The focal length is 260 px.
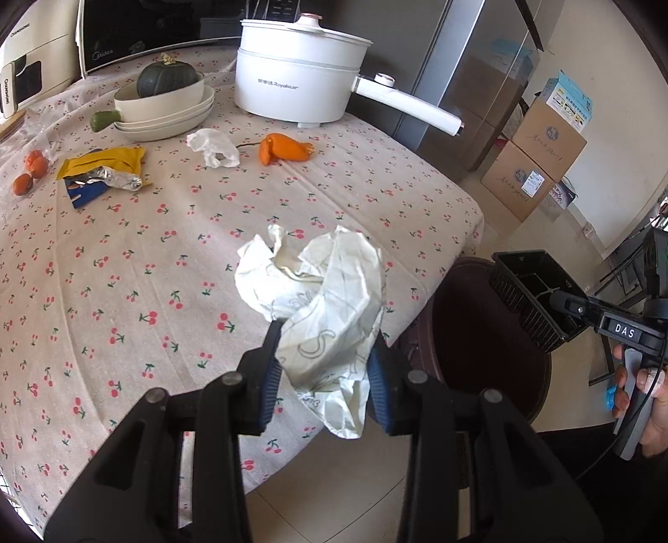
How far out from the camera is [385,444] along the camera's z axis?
43.2 centimetres

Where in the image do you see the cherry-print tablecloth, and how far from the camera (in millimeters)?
(122, 260), 183 millimeters

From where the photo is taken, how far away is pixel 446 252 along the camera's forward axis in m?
0.286

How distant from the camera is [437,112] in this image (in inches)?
14.55

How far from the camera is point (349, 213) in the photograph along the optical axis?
0.280 meters

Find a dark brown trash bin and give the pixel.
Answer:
[474, 336]

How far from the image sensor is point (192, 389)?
5.92 inches

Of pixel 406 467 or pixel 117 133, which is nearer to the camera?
pixel 117 133

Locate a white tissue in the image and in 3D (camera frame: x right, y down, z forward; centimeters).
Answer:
(214,148), at (-13.2, -13.6, 24.4)

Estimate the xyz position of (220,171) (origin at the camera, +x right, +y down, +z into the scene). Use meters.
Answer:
(-0.133, -0.118, 0.272)

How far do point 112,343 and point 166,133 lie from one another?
0.288 metres

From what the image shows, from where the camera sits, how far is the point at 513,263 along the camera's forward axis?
0.748 feet

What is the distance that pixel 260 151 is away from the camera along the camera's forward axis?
0.291m

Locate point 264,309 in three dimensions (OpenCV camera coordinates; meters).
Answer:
(-0.033, 0.018, 0.120)

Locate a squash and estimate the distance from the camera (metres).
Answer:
(166, 79), 0.233 metres

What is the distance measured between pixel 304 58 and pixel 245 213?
25.7 cm

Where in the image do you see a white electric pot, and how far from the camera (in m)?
(296, 86), 0.317 m

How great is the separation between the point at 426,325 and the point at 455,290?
0.168 meters

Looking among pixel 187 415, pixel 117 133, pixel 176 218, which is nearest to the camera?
pixel 187 415

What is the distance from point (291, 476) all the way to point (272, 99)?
0.638m

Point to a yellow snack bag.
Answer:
[103, 160]

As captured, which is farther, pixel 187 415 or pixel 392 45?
pixel 392 45

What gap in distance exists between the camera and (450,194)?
1.233ft
